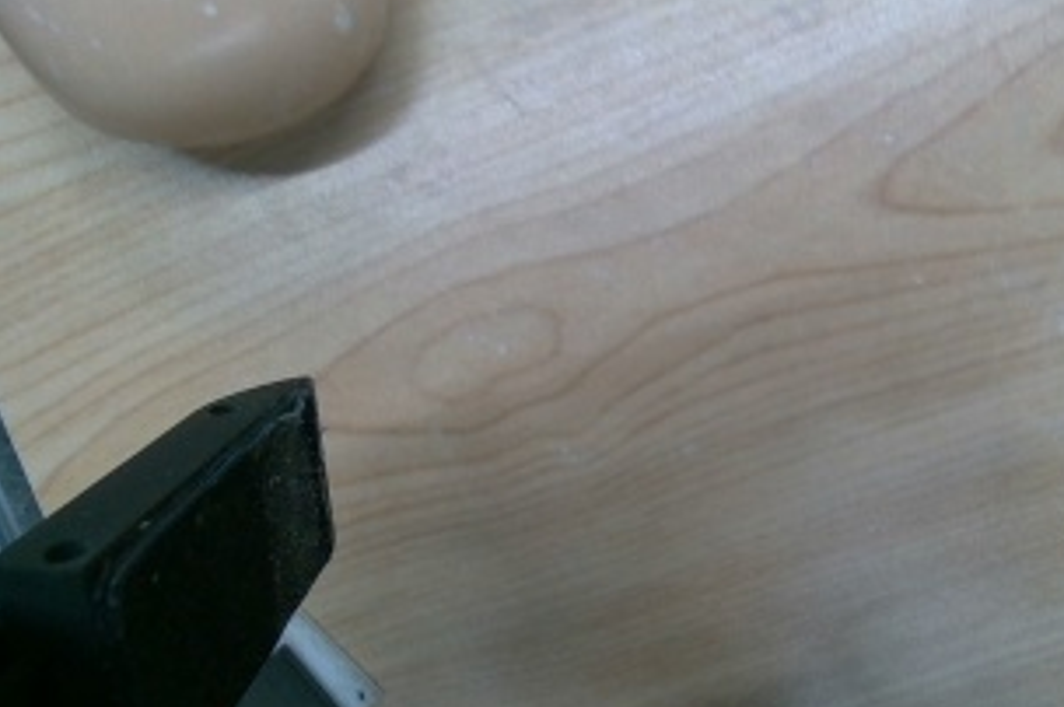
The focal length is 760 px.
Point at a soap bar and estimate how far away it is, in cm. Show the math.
Pixel: (187, 40)
Opposite edges: (26, 63), (369, 63)
Apparent size = 369 - 26 = 343 px
Physical size: about 4.3 cm
Distance = focal length * physical size / apparent size = 760 * 4.3 / 343 = 9.5 cm
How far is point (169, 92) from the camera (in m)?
0.096
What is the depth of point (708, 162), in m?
0.116
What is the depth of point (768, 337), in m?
0.119
